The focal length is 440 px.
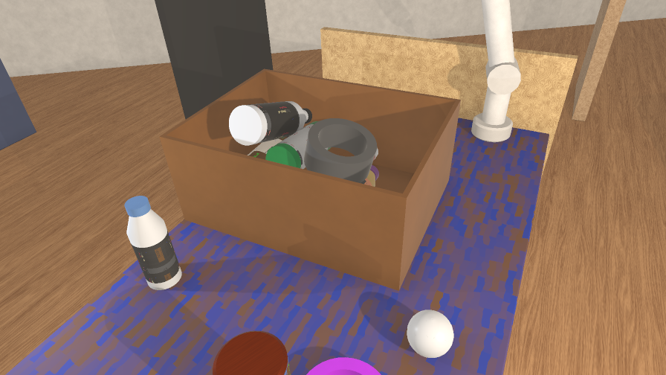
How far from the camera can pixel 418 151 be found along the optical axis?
837 mm

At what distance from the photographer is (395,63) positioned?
1.05m

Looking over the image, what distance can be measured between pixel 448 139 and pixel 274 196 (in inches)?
12.05

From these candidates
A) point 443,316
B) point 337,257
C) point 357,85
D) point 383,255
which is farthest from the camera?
point 357,85

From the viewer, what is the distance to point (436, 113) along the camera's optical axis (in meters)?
0.78

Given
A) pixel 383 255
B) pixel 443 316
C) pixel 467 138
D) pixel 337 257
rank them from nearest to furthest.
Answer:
1. pixel 443 316
2. pixel 383 255
3. pixel 337 257
4. pixel 467 138

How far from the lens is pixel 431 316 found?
53.1 cm

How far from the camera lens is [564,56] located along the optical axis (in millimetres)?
889

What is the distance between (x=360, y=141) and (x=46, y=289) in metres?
1.42

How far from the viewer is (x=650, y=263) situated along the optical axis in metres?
1.54

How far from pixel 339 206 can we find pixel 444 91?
0.57 metres

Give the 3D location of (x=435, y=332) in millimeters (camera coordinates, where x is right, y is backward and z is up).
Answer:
(121, -518, -171)

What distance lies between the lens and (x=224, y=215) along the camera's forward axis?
28.43 inches

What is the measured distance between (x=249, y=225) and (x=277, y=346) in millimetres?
292

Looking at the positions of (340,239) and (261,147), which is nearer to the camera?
(340,239)

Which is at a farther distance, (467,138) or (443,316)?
(467,138)

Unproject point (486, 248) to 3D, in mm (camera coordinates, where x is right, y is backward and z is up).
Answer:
(245, -700, -97)

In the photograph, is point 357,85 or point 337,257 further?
point 357,85

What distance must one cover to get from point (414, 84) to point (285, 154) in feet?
1.60

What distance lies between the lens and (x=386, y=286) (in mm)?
642

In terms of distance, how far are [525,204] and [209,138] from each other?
0.58m

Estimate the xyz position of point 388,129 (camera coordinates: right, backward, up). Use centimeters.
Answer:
(10.6, -83.9, 11.0)

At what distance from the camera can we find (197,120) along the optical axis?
742 millimetres
